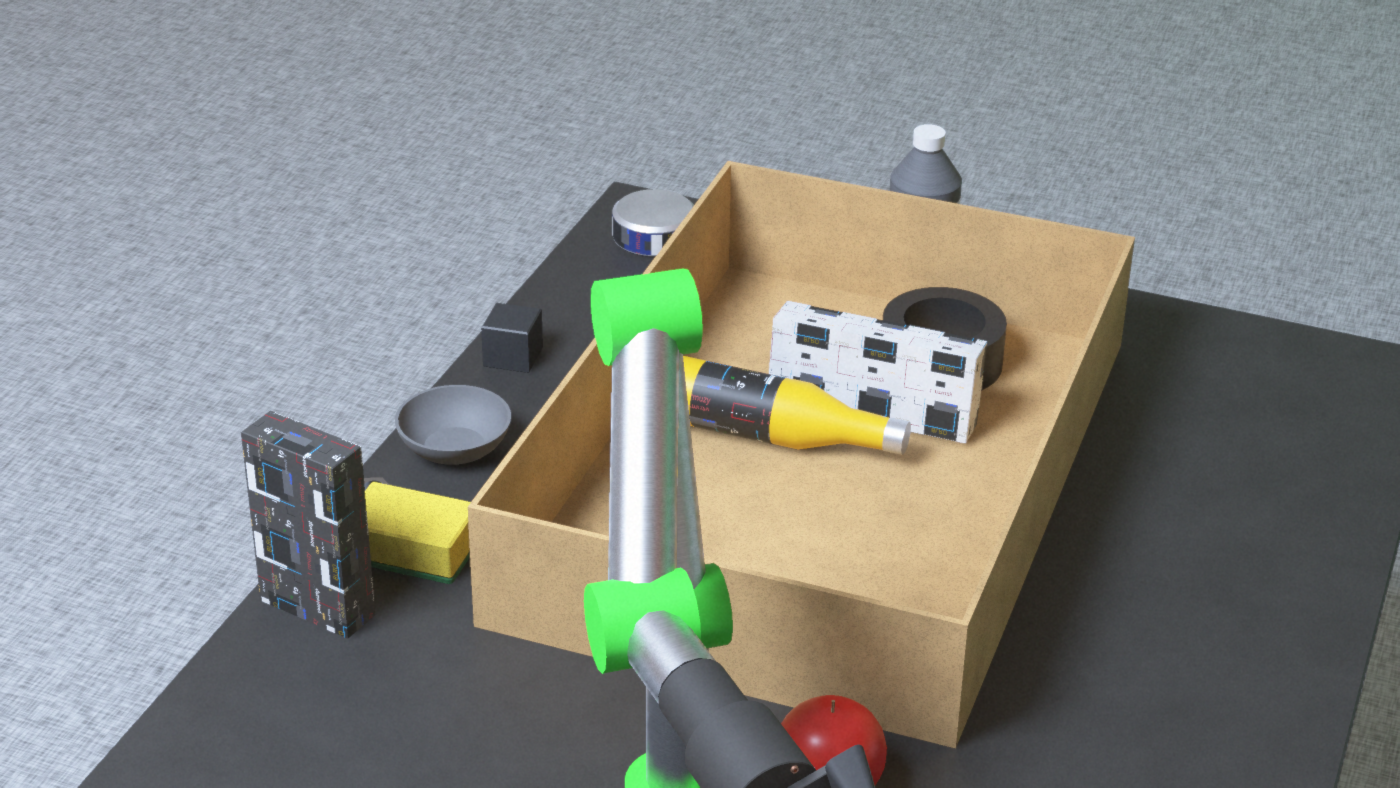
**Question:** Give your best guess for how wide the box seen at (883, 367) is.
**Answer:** roughly 8 cm

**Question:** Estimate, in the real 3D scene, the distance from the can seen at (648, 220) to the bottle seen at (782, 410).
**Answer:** Roughly 38 cm in a straight line.

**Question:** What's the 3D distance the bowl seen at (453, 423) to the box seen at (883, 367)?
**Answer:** Close to 39 cm.

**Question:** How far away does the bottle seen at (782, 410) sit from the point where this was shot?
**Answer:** Close to 209 cm.

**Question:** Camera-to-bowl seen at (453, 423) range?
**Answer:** The depth is 215 cm.

